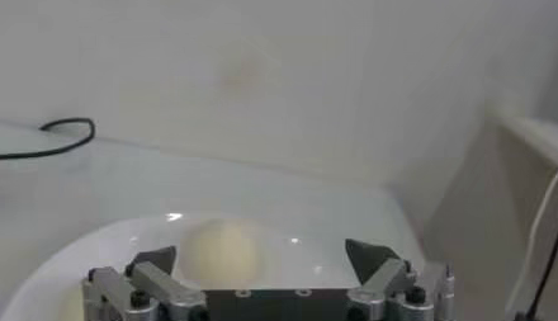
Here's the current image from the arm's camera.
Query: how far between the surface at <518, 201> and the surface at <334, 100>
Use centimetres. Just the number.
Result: 33.6
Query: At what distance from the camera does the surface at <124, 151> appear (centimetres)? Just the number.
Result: 65.7
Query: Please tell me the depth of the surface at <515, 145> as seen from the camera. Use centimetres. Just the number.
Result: 65.0
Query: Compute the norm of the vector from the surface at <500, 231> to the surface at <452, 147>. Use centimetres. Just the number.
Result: 17.6
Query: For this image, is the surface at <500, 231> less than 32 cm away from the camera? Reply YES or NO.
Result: NO.
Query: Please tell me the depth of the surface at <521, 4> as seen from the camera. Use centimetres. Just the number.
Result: 57.2
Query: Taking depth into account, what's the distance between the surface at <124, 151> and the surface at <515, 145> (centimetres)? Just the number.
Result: 60.0
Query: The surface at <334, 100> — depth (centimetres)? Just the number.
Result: 62.9
